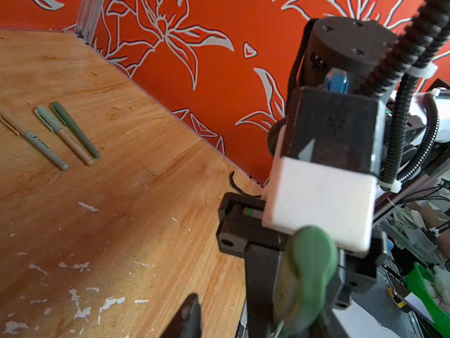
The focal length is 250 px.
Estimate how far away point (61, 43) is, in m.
0.610
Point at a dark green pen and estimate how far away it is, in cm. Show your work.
Location: (56, 106)
Edges: (53, 102), (97, 158)
Apparent size = √((97 − 53)² + (158 − 102)²) = 71 px
Actual size ≈ 13.3 cm
Depth = focal length × actual size / apparent size = 250 × 13.3 / 71 = 46.8 cm
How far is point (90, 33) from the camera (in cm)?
73.7
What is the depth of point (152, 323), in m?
0.323
